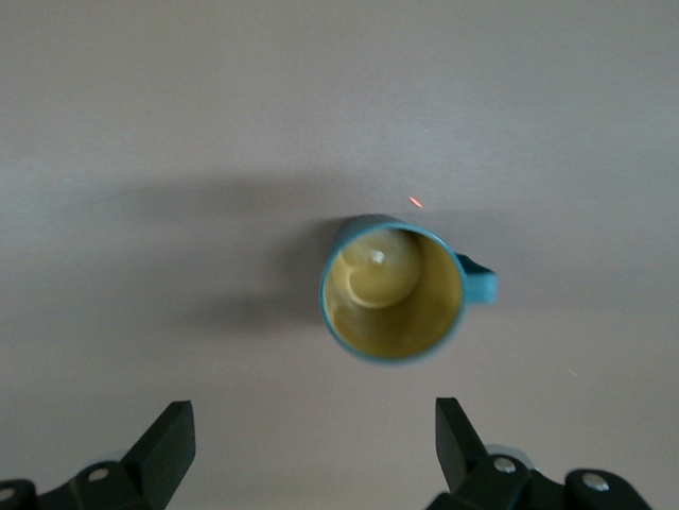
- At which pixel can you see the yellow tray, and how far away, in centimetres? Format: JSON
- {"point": null, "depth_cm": null}
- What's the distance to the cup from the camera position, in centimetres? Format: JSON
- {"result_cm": 32.5}
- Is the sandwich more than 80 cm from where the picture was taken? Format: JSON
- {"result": null}
